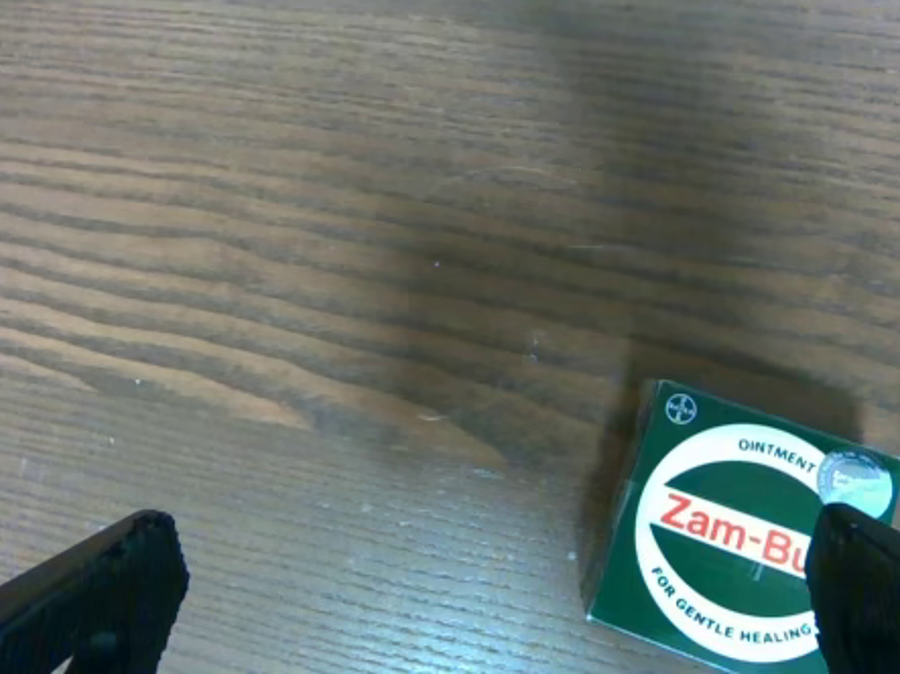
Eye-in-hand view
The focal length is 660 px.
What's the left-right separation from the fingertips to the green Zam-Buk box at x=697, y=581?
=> 5.4cm to the right.
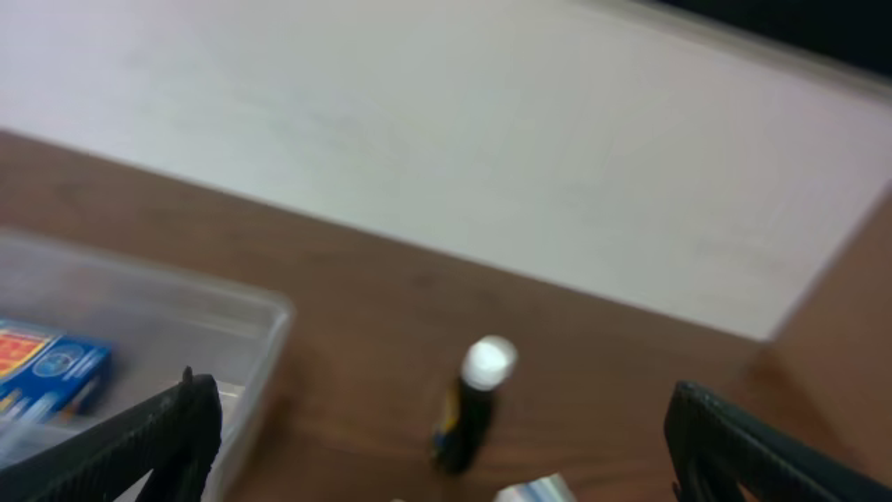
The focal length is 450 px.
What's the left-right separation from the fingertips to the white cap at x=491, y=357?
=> 3.4cm to the right.
